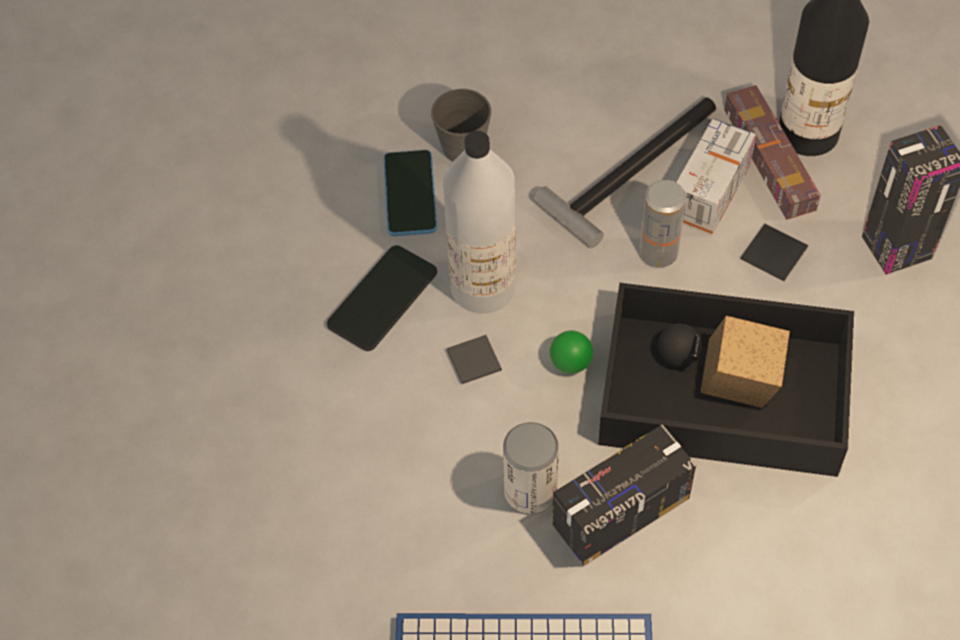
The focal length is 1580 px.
- What distance is the tile near (774, 252) from the camera at?
- 2.14 m
- Guess how far the bottle near (480, 227) is from the lens.
- 1.94 m
- If I'm looking through this camera, how far away is the box near (913, 199)?
- 1.98 m
- Please report the distance between the lens and the surface at (74, 171).
- 2.25 m
- the camera and the hammer near (618, 176) less than 1 m apart? Yes or no?
- no
- If I drew a straight line from the tile near (774, 252) to the hammer near (618, 176), how long would it be?
- 0.24 m
- Based on this photo, what's the distance between the surface at (765, 355) and the bottle near (480, 227)?
- 0.38 m
